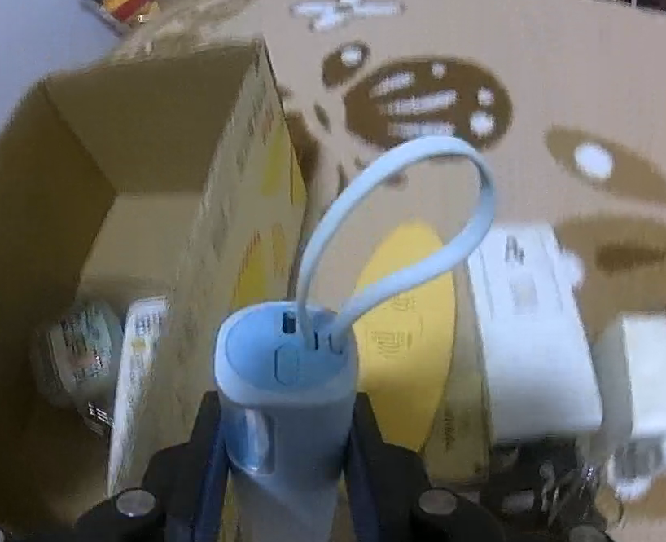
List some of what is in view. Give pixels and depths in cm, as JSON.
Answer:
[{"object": "blue power bank", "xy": [283, 429], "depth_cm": 9.8}]

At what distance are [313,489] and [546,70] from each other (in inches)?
13.30

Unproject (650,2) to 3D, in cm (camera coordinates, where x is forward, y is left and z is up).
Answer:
(84.7, -73.2, 59.9)

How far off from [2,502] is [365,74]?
0.37 metres

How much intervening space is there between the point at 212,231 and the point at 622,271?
20.4 centimetres

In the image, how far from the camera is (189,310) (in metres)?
0.14

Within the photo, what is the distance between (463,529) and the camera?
69 millimetres

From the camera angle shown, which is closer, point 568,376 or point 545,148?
point 568,376

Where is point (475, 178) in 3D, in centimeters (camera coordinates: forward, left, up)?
(28.1, -8.3, 5.3)

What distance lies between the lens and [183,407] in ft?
0.46

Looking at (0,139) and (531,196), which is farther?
(531,196)

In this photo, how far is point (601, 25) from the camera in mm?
359

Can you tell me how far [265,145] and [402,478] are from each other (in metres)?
0.16

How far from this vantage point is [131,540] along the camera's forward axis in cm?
6.5

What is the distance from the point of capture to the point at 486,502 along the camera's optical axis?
181mm

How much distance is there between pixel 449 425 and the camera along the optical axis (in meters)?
0.21

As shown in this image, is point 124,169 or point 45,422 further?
point 124,169

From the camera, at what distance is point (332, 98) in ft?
1.13
